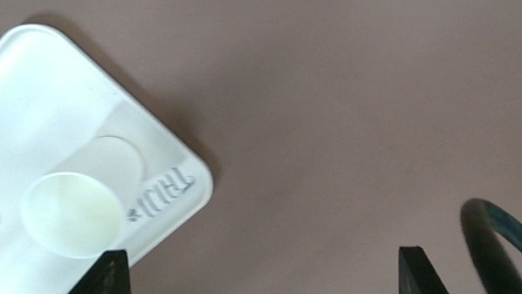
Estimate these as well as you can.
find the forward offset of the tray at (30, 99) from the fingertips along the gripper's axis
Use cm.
About 23.7cm along the axis.
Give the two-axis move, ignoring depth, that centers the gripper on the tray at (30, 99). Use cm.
21.6cm to the left and 2.3cm up, roughly.
